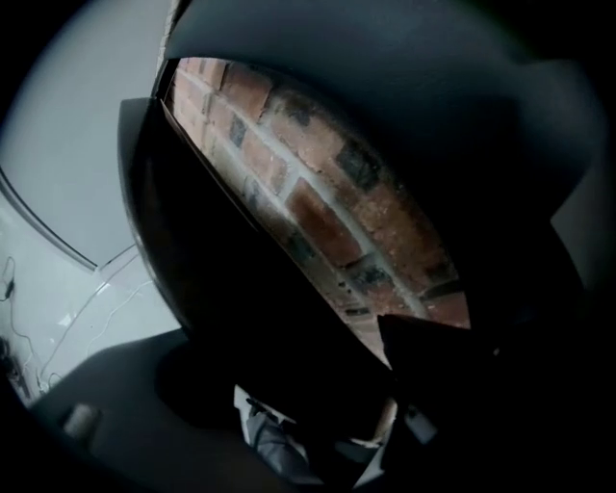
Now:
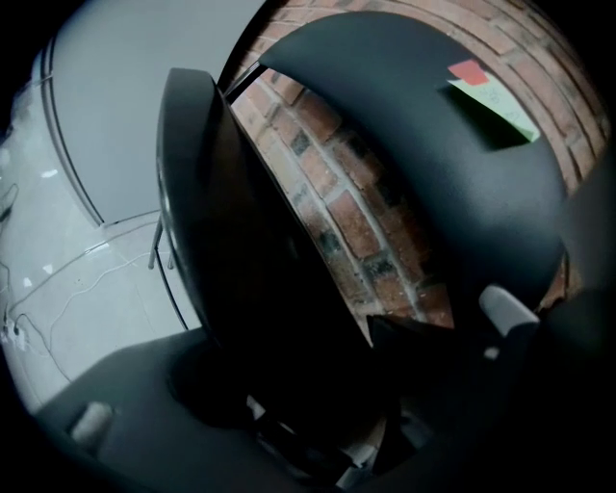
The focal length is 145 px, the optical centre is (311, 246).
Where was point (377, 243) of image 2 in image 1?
[358, 246]
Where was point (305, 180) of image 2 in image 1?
[254, 176]
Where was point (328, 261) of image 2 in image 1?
[306, 270]
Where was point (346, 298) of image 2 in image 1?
[337, 308]
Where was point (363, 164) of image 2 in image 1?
[311, 133]
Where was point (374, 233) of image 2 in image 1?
[351, 233]
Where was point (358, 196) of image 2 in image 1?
[318, 183]
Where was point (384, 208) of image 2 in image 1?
[357, 194]
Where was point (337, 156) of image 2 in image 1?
[277, 133]
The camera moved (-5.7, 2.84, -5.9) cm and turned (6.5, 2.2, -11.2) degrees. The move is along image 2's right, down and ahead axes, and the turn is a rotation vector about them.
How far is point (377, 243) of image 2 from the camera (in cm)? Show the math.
Same point in image 1: (358, 246)
Lens distortion: small
Corrected for the turn = (358, 246) rotated by (-6.5, -2.2, 11.2) degrees = (350, 271)
Parallax in y = 271 − 243 = 28 px
Pixels from centre = 271 − 246 = 25 px
Depth = (focal length × move down − pixels from centre × move ahead) / parallax = (145 × 2.84 − 25 × (-5.9)) / 28 = (411.8 − (-147.5)) / 28 = 559.3 / 28 = 20.0 cm
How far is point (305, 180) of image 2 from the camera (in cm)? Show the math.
Same point in image 1: (254, 176)
Lens distortion: too large to triangulate
Depth by eye ≈ 24.6 cm
